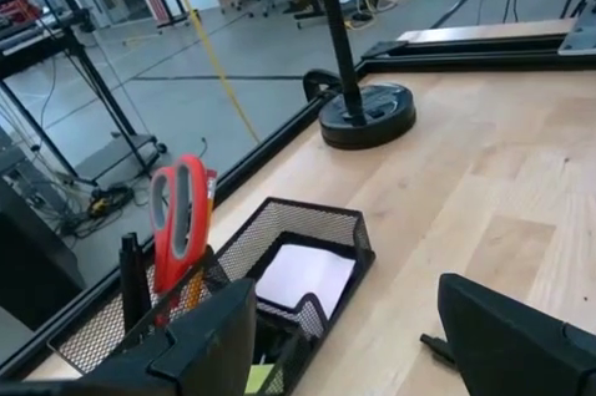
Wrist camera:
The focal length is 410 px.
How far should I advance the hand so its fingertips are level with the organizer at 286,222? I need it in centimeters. 27.0
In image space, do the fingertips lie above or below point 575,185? below
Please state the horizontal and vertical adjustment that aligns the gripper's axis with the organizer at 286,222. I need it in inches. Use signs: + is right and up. (-1.3, -3.2)
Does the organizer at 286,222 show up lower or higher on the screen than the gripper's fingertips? higher
